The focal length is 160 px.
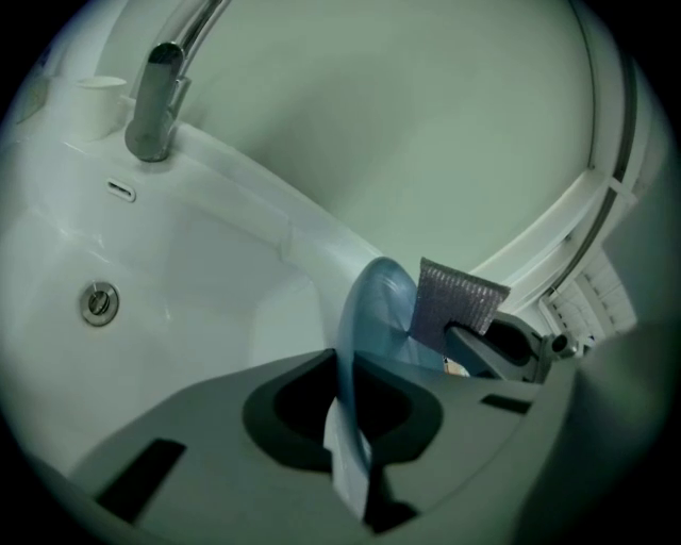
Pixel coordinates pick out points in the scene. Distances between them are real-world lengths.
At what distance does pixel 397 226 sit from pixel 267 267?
454 mm

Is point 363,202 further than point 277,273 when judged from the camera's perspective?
Yes

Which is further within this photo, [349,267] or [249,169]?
[349,267]

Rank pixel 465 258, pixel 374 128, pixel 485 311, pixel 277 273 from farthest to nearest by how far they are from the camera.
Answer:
pixel 465 258
pixel 374 128
pixel 277 273
pixel 485 311

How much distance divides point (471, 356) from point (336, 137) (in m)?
0.444

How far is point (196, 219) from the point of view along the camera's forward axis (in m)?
0.156

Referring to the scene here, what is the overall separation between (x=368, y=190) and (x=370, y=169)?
2.22 inches

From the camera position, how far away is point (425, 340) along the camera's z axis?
0.533 ft

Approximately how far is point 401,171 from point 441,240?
37.1cm

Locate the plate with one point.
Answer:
(375, 308)

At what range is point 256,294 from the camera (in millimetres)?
244

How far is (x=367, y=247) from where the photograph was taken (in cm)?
38.5

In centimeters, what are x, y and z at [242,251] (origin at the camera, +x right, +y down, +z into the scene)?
(-13.6, -3.0, 20.5)

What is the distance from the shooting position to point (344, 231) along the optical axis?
13.25 inches

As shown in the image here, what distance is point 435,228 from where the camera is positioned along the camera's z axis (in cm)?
55.3

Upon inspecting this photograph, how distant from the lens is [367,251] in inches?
15.40

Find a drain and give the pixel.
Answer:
(97, 303)

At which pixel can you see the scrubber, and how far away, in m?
(458, 301), 0.129 m

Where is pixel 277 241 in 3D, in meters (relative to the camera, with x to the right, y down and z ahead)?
(-0.097, -0.050, 0.240)

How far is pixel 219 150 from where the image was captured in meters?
0.166
